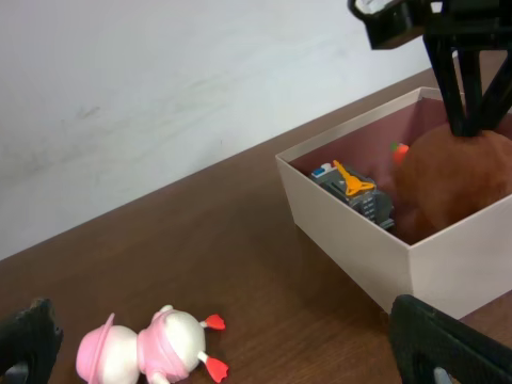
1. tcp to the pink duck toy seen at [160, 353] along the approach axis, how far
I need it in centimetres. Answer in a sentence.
The pink duck toy seen at [160, 353] lies ahead of the gripper tips, along the gripper axis, by 12 cm.
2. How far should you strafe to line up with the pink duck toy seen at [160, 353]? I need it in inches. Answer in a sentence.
To be in line with the pink duck toy seen at [160, 353], the fingertips should slide 2 in left.
